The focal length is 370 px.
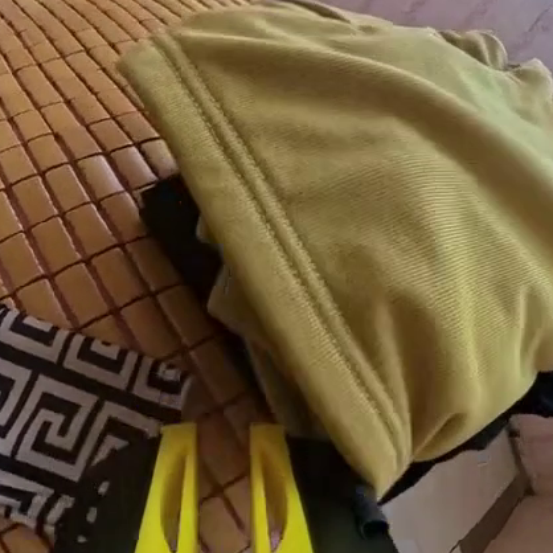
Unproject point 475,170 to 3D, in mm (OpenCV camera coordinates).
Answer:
(85, -52, 156)

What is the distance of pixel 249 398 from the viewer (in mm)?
216

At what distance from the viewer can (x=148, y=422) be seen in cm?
18.4

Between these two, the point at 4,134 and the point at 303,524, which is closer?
the point at 303,524

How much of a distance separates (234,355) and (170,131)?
0.454 ft

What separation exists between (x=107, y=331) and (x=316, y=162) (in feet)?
0.491

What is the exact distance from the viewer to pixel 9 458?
14.6 centimetres

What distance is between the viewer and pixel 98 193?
248 mm

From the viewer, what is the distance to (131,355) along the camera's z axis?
0.646 ft

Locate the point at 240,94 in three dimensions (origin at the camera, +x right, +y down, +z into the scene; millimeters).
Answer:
(-11, -69, 138)

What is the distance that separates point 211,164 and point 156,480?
0.102 m

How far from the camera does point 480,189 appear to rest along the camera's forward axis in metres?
0.154

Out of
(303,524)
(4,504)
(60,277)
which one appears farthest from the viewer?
(60,277)

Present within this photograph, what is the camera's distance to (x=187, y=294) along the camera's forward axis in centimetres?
23.3

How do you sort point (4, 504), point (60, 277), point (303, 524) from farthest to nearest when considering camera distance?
point (60, 277) > point (4, 504) > point (303, 524)

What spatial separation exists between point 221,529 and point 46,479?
0.343 ft

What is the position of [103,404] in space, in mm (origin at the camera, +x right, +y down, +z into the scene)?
(-94, 65, 179)

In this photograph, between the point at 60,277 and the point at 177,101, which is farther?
the point at 60,277

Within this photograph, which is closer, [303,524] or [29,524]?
[303,524]

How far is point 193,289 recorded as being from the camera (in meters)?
0.235

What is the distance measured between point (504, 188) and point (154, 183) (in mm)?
217

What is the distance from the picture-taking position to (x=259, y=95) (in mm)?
140

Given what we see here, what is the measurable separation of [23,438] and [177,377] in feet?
0.311
